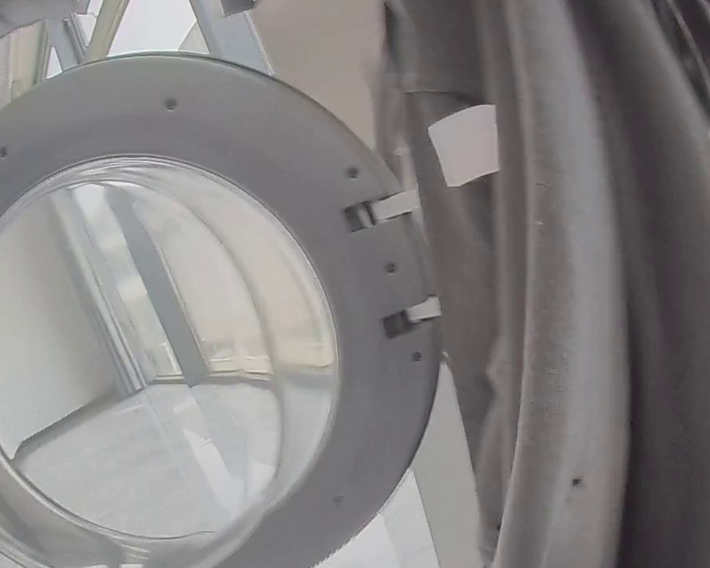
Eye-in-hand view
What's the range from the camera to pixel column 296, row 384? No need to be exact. 0.28 meters
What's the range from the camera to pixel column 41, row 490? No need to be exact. 0.25 meters
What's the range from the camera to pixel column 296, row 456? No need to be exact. 0.28 meters
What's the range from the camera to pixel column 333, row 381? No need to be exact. 0.28 meters
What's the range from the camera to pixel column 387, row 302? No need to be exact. 0.28 meters
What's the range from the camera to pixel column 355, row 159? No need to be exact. 0.28 meters
